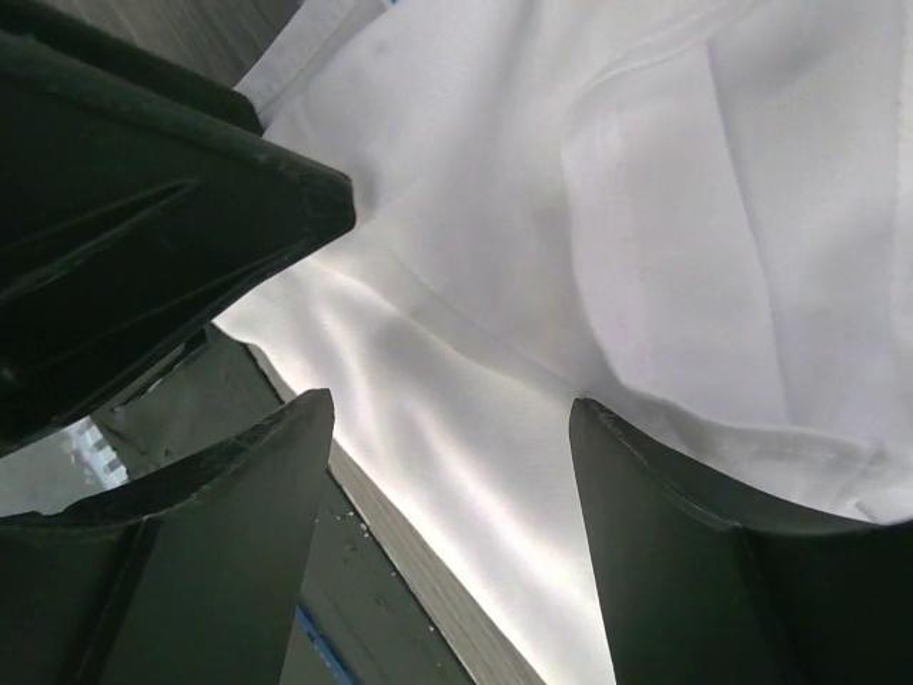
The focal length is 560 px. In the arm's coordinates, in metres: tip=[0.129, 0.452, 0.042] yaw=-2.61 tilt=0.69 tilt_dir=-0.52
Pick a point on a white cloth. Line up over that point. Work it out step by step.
White cloth: pixel (629, 203)
Where the gripper would land: (478, 380)
Error right in the image ≈ 0.040 m
Error up in the image ≈ 0.053 m
Image right, in the arm's axes = (cos(yaw), sin(yaw)) = (cos(-2.61), sin(-2.61)) = (-0.862, -0.507)
Image up, in the arm's axes = (-sin(yaw), cos(yaw)) = (0.507, -0.862)
Move = error right × image right + error up × image up = 0.040 × (-0.862, -0.507) + 0.053 × (0.507, -0.862) = (-0.008, -0.066) m
Target = tip + move = (0.129, 0.452) + (-0.008, -0.066) = (0.121, 0.386) m
Length of the move = √((-0.008)² + (-0.066)²) = 0.066 m
Already lined up (within 0.02 m)? 0.066 ≥ 0.02, so no
